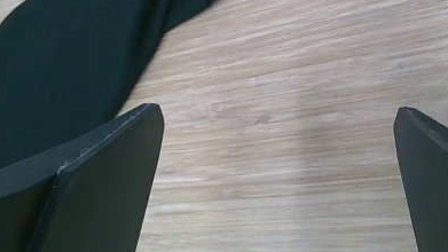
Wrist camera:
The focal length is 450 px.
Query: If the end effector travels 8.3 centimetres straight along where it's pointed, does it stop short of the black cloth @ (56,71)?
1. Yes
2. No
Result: 1.
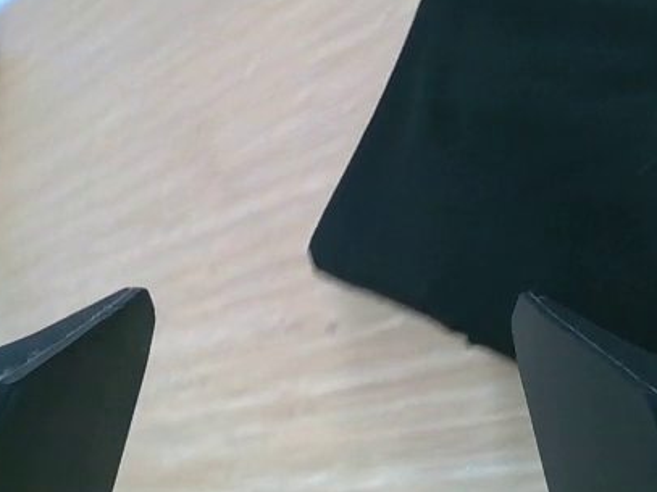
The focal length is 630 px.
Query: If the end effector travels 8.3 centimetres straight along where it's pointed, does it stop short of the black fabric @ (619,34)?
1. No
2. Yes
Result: 2.
